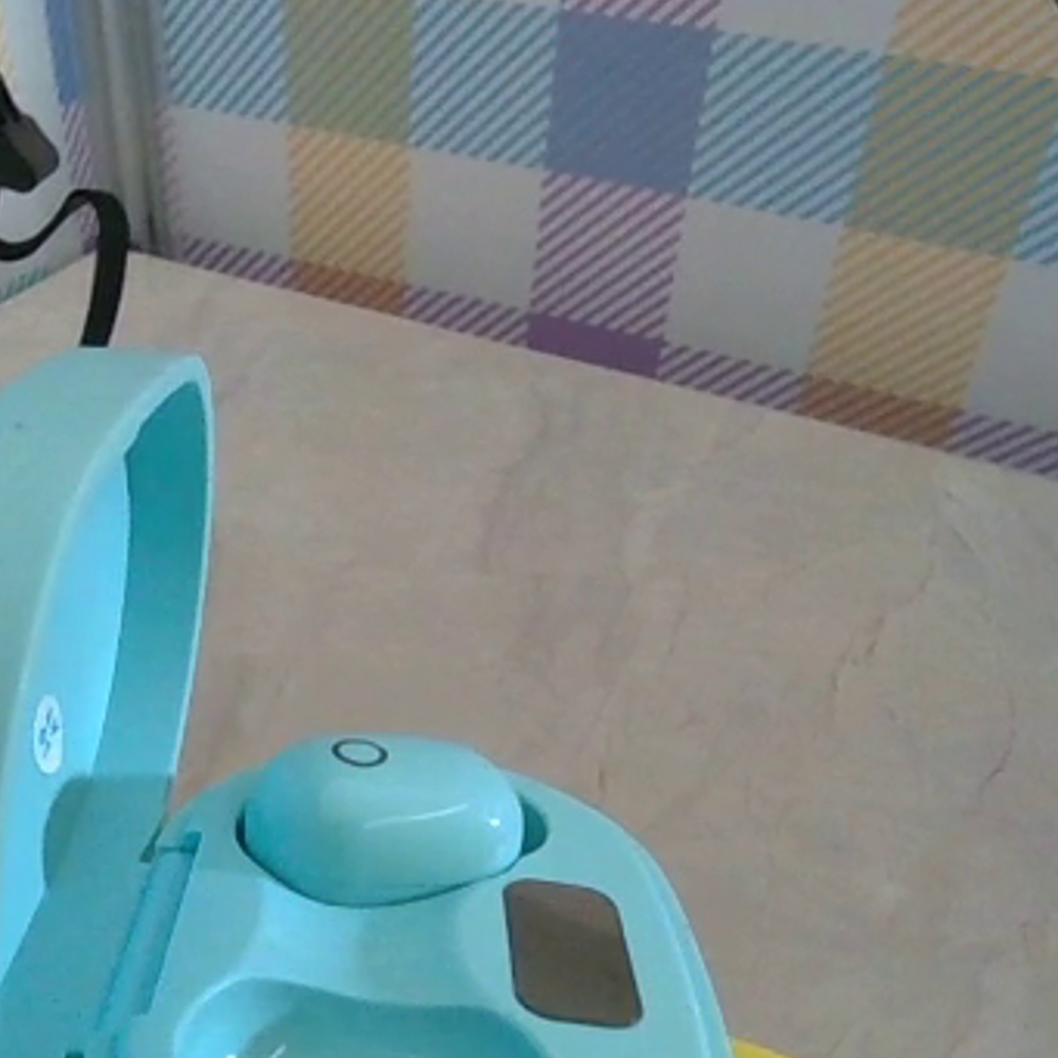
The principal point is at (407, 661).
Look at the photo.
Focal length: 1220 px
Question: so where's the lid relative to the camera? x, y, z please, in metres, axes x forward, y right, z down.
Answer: 0.053, -0.018, 0.003

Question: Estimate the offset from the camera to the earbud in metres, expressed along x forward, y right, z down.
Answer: 0.086, -0.003, 0.011

